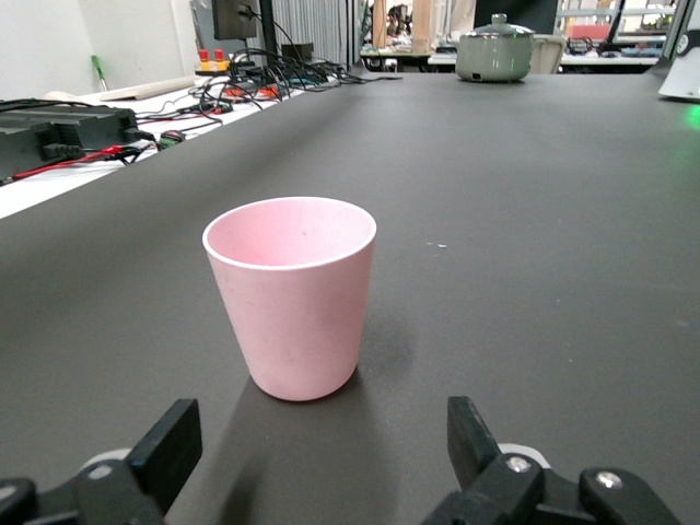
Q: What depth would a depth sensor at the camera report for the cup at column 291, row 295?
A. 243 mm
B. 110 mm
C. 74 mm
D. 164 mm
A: D
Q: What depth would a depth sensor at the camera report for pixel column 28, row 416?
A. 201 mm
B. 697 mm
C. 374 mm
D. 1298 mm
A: A
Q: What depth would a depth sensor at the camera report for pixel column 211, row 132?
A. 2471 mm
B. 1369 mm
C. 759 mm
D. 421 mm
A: C
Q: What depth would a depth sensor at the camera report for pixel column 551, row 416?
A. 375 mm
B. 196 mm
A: B
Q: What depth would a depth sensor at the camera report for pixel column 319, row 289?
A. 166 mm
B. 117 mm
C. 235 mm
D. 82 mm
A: A
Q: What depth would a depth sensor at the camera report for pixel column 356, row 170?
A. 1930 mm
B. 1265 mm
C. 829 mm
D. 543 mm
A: D
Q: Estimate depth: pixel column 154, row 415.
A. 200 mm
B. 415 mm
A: A
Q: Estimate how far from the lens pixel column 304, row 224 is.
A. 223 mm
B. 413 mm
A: A
